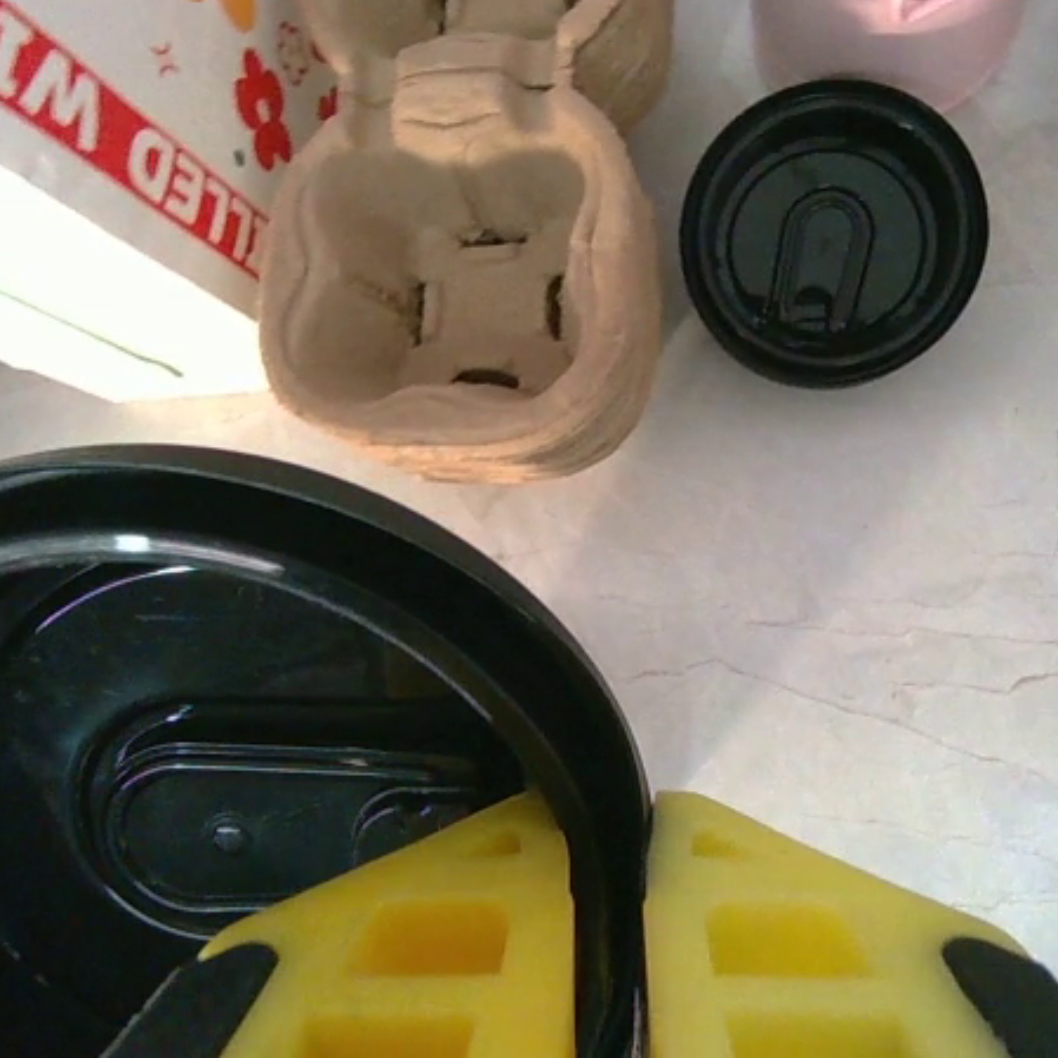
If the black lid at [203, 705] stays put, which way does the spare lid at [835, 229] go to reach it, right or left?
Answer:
left
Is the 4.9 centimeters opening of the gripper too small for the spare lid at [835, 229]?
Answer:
yes
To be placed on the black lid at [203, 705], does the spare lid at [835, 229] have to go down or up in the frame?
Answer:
down
